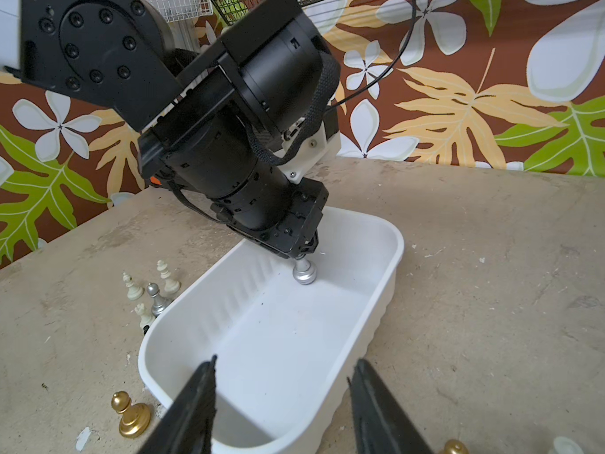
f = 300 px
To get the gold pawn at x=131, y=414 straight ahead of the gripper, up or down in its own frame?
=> The gripper should go down.
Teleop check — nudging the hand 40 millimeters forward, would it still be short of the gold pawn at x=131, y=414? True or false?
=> True.
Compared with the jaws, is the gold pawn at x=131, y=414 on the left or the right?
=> The gold pawn at x=131, y=414? left.
